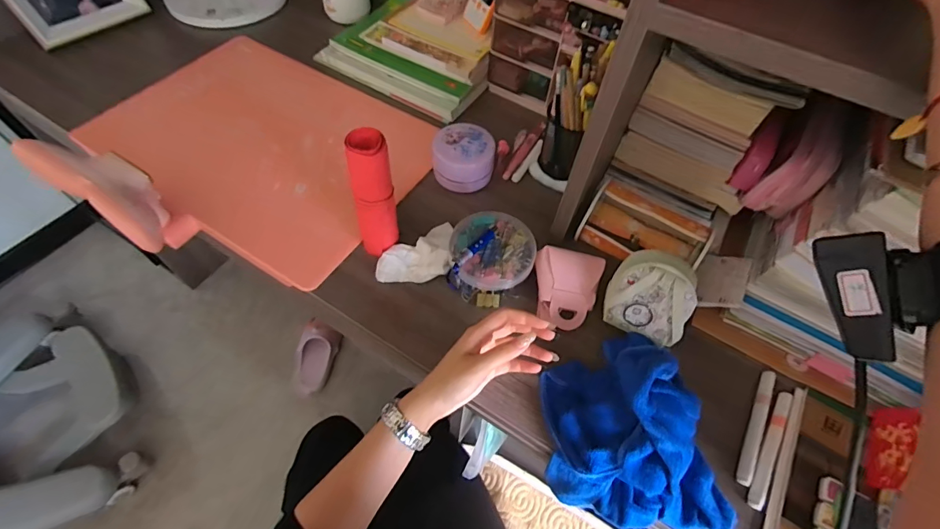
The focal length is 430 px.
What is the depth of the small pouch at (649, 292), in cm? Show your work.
Edge pixels: (611, 278), (694, 311)
Actual size across the line of sight ≈ 9.6 cm
Apparent size = √((694 - 611)² + (311 - 278)²) = 89 px
Distance from the camera = focal length × actual size / apparent size = 430 × 9.6 / 89 = 46.4 cm
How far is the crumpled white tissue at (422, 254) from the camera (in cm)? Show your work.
Edge pixels: (375, 278), (449, 246)
Actual size across the line of sight ≈ 9.9 cm
Apparent size = √((449 - 375)² + (278 - 246)²) = 81 px
Distance from the camera = focal length × actual size / apparent size = 430 × 9.9 / 81 = 52.6 cm
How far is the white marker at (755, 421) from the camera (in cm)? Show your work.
Edge pixels: (770, 370), (741, 485)
Actual size across the line of sight ≈ 12.2 cm
Apparent size = √((770 - 741)² + (485 - 370)²) = 119 px
Distance from the camera = focal length × actual size / apparent size = 430 × 12.2 / 119 = 44.1 cm
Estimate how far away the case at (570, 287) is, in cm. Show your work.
Edge pixels: (569, 249), (569, 330)
Actual size across the line of sight ≈ 9.3 cm
Apparent size = 330 - 249 = 81 px
Distance from the camera = focal length × actual size / apparent size = 430 × 9.3 / 81 = 49.4 cm
